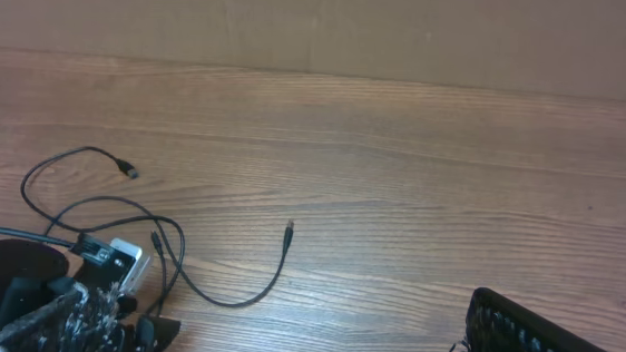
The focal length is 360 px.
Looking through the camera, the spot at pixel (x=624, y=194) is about 62 centimetres away.
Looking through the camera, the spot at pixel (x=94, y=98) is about 64 centimetres away.
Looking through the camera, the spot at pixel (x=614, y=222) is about 59 centimetres away.
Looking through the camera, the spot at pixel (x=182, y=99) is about 65 centimetres away.
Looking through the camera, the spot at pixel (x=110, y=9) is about 60 centimetres away.
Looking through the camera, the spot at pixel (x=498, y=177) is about 62 centimetres away.
